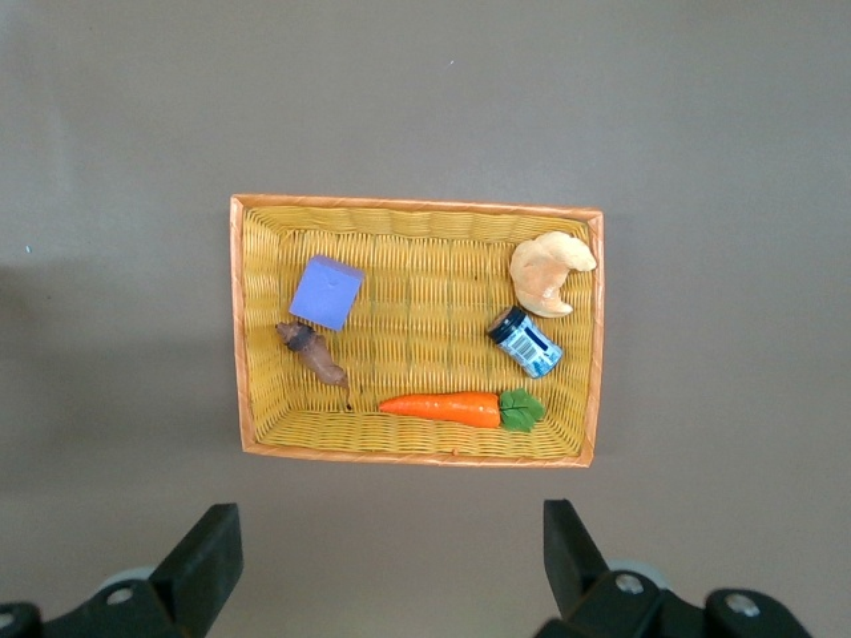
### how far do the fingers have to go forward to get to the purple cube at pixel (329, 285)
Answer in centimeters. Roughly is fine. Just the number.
39

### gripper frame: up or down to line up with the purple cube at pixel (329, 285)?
up

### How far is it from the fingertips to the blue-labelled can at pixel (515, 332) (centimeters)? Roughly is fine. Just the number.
42

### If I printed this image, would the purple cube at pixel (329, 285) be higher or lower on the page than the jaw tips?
higher

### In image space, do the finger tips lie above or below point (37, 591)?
above

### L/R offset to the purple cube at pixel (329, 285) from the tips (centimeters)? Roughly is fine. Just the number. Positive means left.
9

